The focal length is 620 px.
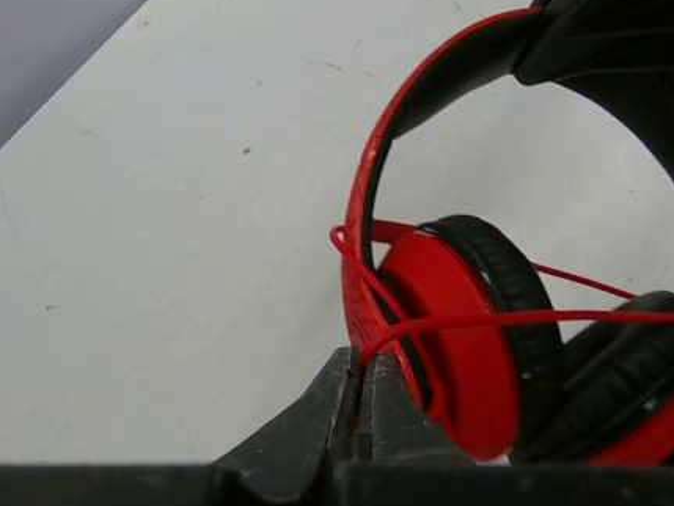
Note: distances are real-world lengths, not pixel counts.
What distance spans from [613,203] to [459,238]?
299 millimetres

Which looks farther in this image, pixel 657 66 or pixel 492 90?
pixel 492 90

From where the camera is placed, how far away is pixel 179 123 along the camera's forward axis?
58.1 centimetres

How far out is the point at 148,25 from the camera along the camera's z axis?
0.649 meters

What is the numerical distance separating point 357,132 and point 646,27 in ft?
1.071

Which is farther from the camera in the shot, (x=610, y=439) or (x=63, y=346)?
(x=63, y=346)

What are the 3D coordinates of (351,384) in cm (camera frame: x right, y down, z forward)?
(0.3, 2.5, 11.8)

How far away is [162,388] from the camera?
46.7 cm

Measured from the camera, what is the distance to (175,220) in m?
0.533

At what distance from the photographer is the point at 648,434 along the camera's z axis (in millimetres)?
200

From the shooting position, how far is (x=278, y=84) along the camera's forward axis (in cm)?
57.7

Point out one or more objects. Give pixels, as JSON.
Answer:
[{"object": "thin red cord", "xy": [605, 316]}]

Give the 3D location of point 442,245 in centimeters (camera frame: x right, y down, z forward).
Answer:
(3.6, -0.2, 20.8)

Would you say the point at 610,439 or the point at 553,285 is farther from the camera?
the point at 553,285

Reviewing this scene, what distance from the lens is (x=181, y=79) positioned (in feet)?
1.986

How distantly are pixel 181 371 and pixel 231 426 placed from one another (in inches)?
2.40

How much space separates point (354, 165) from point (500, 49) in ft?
0.923

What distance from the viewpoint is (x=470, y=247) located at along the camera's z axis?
20.2cm
